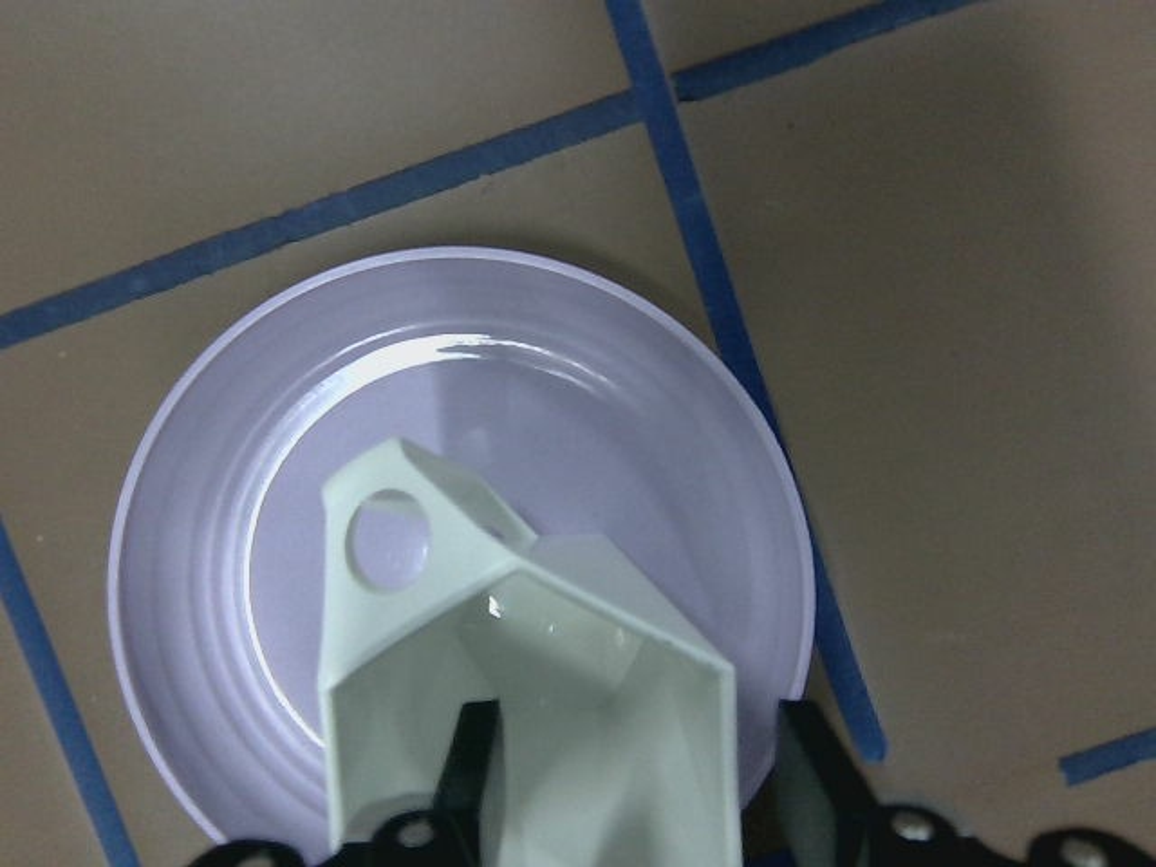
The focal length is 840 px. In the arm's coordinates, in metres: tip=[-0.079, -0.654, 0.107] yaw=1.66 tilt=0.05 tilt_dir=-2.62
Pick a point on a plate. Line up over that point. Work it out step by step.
Plate: at (519, 365)
Spot straight below the gripper: (629, 600)
Error right in the picture ≈ -0.033 m
Error up in the picture ≈ 0.073 m
Picture right, in the arm's axes = (cos(yaw), sin(yaw)) = (cos(1.66), sin(1.66)) = (-0.089, 0.996)
Picture up, in the arm's axes = (-sin(yaw), cos(yaw)) = (-0.996, -0.089)
Move = error right * picture right + error up * picture up = -0.033 * (-0.089, 0.996) + 0.073 * (-0.996, -0.089) = (-0.070, -0.039) m
New position = tip + move = (-0.079, -0.654) + (-0.070, -0.039) = (-0.149, -0.693) m
Distance to move = sqrt((-0.070)^2 + (-0.039)^2) = 0.080 m
Lined up already (within 0.02 m)? 0.080 >= 0.02, so no
